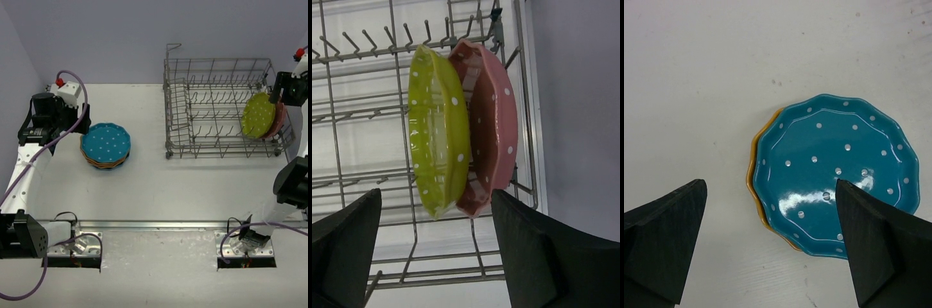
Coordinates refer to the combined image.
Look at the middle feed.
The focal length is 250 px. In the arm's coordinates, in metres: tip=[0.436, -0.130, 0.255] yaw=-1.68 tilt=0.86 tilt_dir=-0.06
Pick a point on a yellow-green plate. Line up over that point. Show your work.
Yellow-green plate: at (436, 131)
Spot straight below the gripper: (440, 184)
Offset right in the picture ≈ -0.007 m
Offset up in the picture ≈ 0.056 m
Picture right, in the arm's axes = (cos(yaw), sin(yaw)) = (cos(-1.68), sin(-1.68)) = (-0.109, -0.994)
Picture up, in the arm's axes = (-sin(yaw), cos(yaw)) = (0.994, -0.109)
Move = offset right * picture right + offset up * picture up = -0.007 * (-0.109, -0.994) + 0.056 * (0.994, -0.109) = (0.056, 0.001) m
New position = tip + move = (0.436, -0.130) + (0.056, 0.001) = (0.492, -0.129) m
Length of the move = sqrt(0.056^2 + 0.001^2) = 0.056 m
Already lined up (within 0.02 m)? 0.056 >= 0.02, so no
